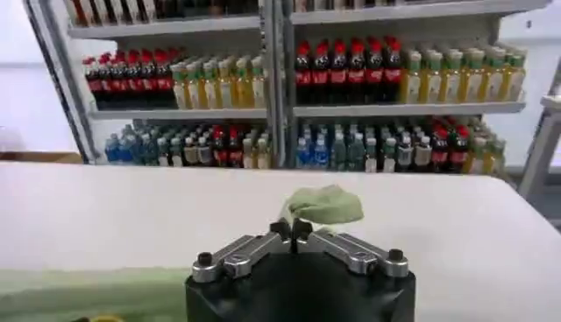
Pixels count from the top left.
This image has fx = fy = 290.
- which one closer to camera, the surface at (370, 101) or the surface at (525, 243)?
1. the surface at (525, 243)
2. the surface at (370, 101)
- 1.
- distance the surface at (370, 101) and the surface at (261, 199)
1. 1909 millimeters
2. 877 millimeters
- 2.
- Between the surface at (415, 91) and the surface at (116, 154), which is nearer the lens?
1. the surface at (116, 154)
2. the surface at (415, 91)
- 2.
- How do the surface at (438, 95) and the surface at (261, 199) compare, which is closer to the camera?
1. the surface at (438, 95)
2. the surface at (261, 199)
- 2.
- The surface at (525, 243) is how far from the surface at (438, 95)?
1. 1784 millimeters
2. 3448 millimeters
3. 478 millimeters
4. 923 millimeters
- 4.
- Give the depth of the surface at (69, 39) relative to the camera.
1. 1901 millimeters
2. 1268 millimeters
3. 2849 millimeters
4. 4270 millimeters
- 1.
